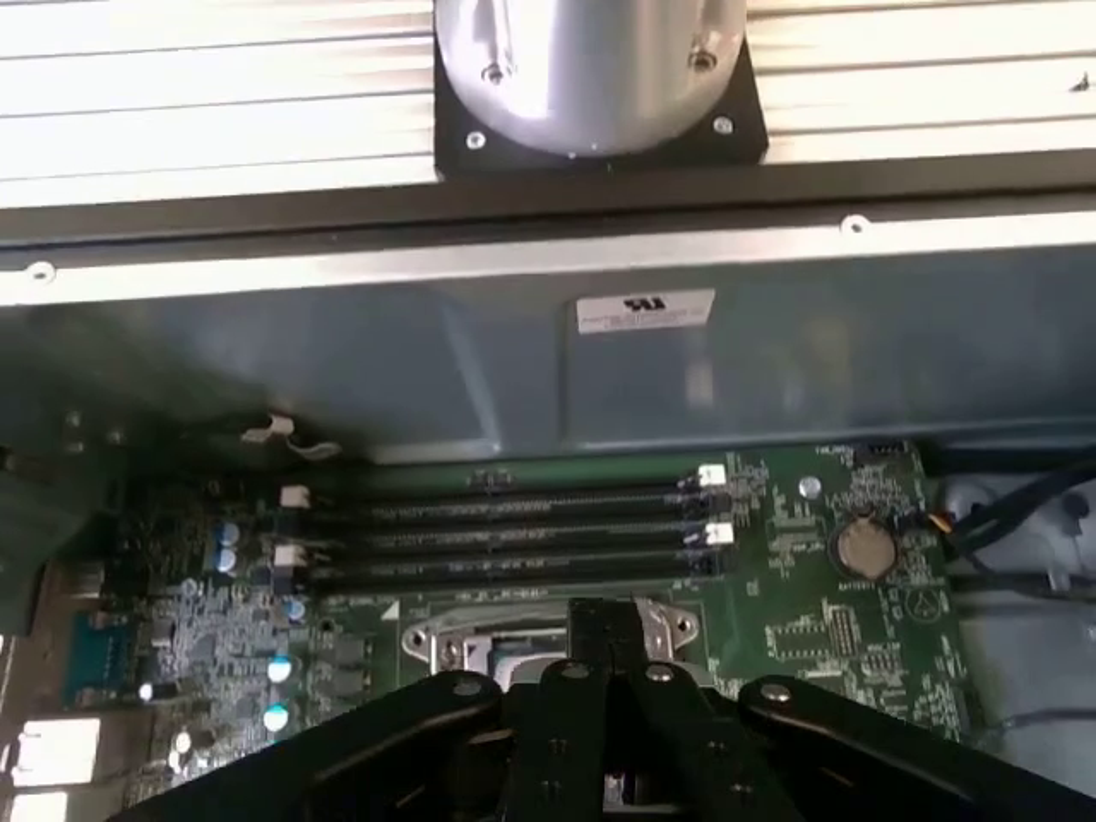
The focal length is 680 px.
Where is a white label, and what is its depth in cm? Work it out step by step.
Location: (660, 309)
Edge pixels: (577, 316), (712, 306)
Size in pixels = sqrt((712 - 577)^2 + (316 - 306)^2) = 135 px
Physical size ≈ 3.0 cm
Distance = focal length * physical size / size in pixels = 680 * 3.0 / 135 = 15.1 cm
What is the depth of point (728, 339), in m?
0.168
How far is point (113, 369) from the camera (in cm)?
16.8
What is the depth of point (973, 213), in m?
0.113
